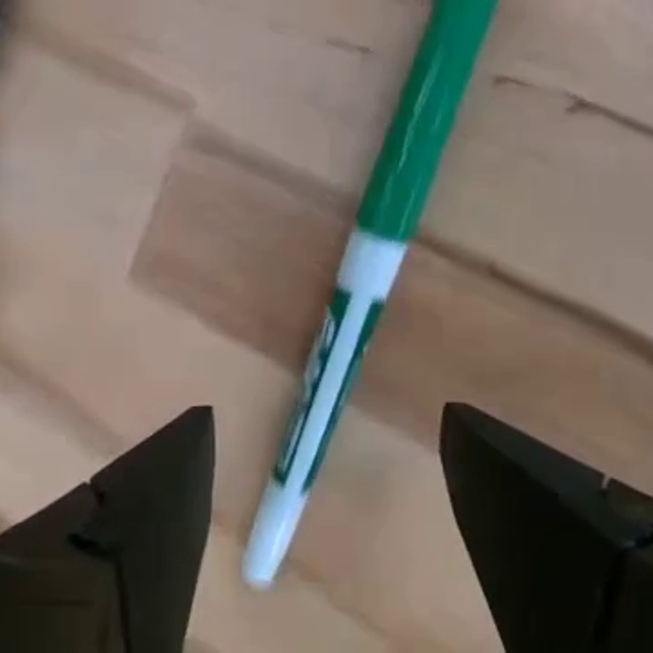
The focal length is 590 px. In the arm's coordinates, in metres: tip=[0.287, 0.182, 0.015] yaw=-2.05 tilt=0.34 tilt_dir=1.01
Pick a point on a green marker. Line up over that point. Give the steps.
Green marker: at (369, 272)
Going straight down, the gripper lands at: (356, 389)
Gap right in the picture ≈ 0.002 m
Gap up in the picture ≈ 0.026 m
Picture right, in the arm's axes = (cos(yaw), sin(yaw)) = (cos(-2.05), sin(-2.05)) = (-0.461, -0.887)
Picture up, in the arm's axes = (-sin(yaw), cos(yaw)) = (0.887, -0.461)
Move = gap right × picture right + gap up × picture up = 0.002 × (-0.461, -0.887) + 0.026 × (0.887, -0.461) = (0.022, -0.014) m
Goal = tip + move = (0.287, 0.182) + (0.022, -0.014) = (0.309, 0.168) m
Length of the move = √(0.022² + (-0.014)²) = 0.026 m
Lined up before moving (within 0.02 m)? 0.026 ≥ 0.02, so no
